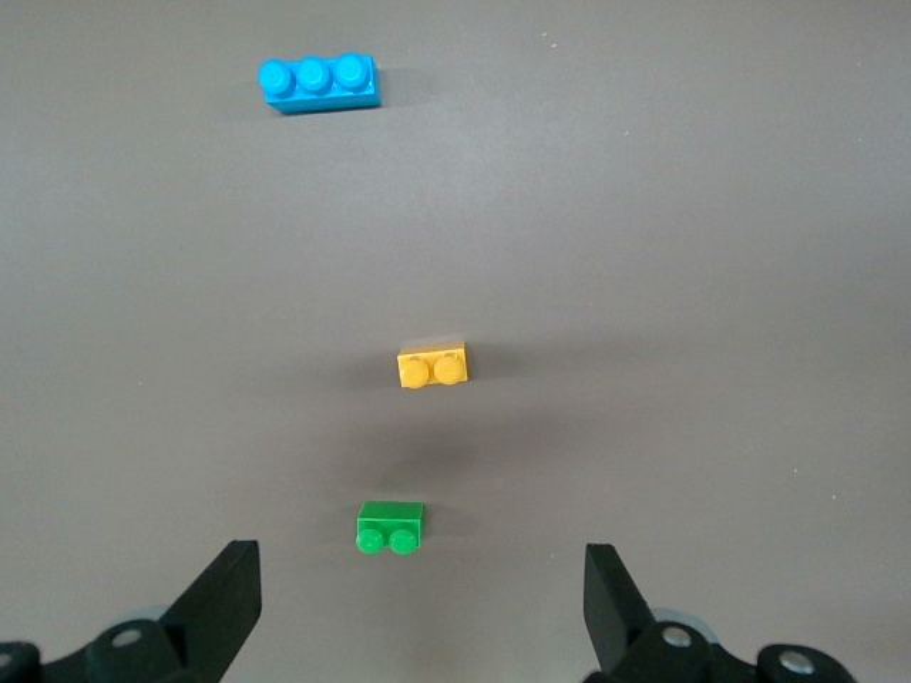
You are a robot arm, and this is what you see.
**If rows were numbered upward starting from the bottom edge, which of the yellow block at (434, 367) or the blue brick at (319, 84) would be in a lower-numbered row?**
the yellow block

**Should a stitched panorama frame go on the right or left edge to reveal more space on the side of the gripper opposite the green brick at (389, 528)?**
right

